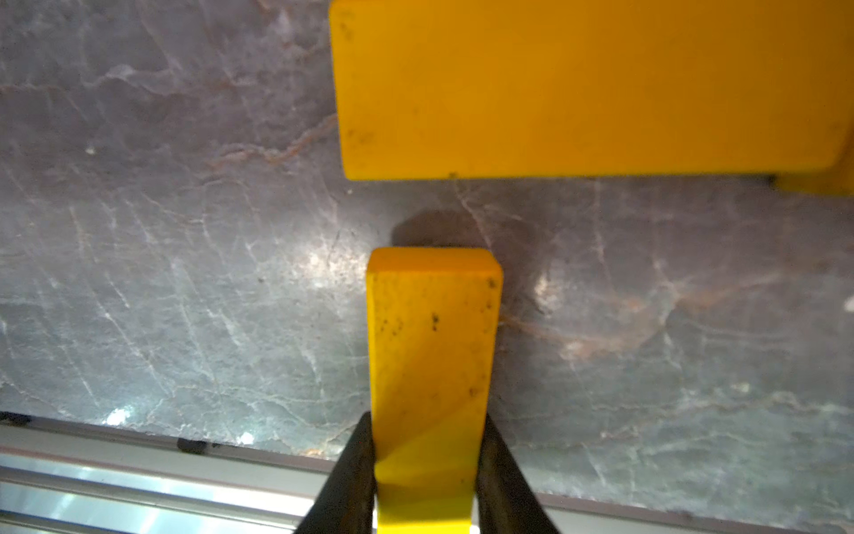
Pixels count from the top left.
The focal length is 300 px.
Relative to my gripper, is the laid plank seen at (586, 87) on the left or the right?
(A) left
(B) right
(B)
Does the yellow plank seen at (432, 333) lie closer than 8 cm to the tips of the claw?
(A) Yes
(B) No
(A)
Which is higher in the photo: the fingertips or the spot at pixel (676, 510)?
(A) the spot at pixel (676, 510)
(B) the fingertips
(B)
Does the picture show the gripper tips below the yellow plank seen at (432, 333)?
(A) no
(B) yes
(B)
